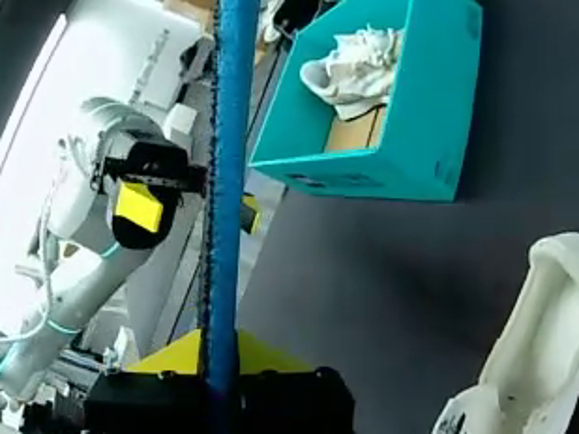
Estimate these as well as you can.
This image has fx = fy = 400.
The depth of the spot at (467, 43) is 46 cm.
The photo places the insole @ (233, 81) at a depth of 7 cm.
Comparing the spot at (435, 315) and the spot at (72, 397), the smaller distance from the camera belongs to the spot at (435, 315).
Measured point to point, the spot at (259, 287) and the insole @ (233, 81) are 77 cm apart.
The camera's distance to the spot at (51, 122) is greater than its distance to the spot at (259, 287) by 305 cm.
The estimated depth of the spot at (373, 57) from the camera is 53 cm.
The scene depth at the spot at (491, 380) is 24 cm.
